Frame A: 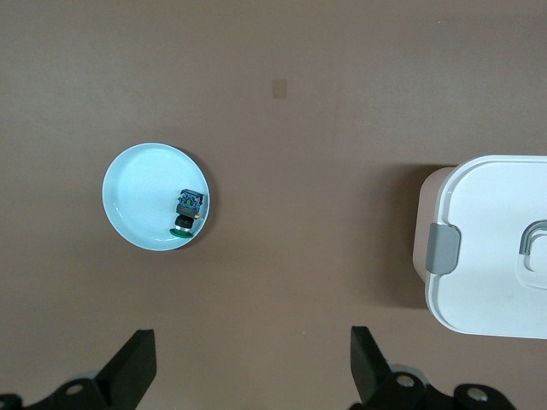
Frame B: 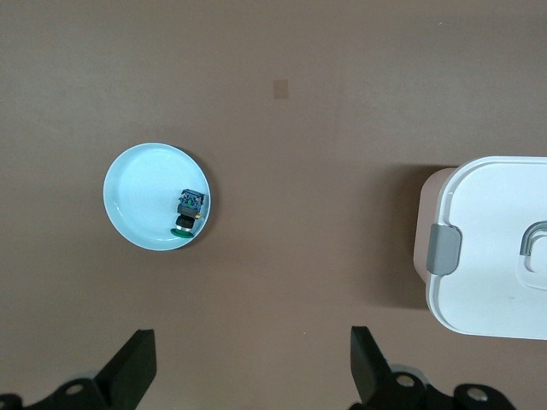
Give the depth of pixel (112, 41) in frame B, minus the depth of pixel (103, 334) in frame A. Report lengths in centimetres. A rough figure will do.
-10 cm

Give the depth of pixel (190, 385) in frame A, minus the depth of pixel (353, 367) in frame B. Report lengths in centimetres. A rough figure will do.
50 cm

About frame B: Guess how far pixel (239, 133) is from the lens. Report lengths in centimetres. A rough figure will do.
55 cm

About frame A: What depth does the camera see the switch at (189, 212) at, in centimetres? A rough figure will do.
55 cm

